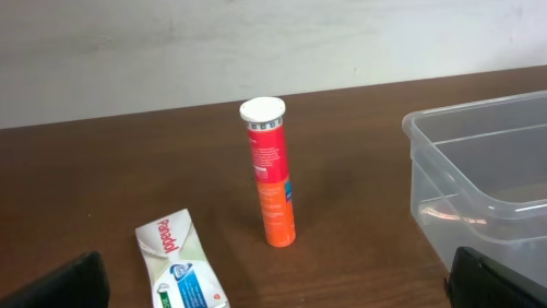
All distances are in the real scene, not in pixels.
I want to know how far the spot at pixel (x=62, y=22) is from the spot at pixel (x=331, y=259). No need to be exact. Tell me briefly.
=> roughly 55cm
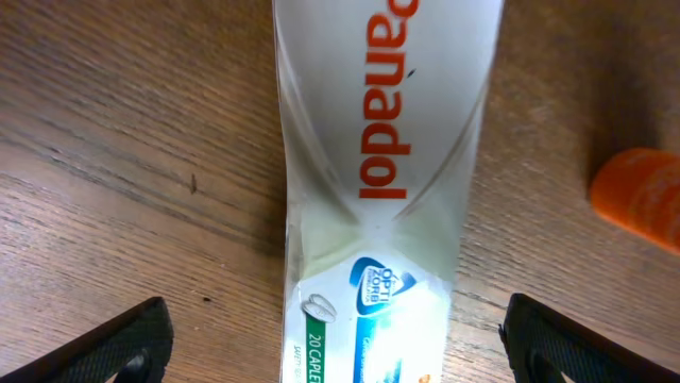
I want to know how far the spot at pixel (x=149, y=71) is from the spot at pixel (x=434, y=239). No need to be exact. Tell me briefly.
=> roughly 9cm
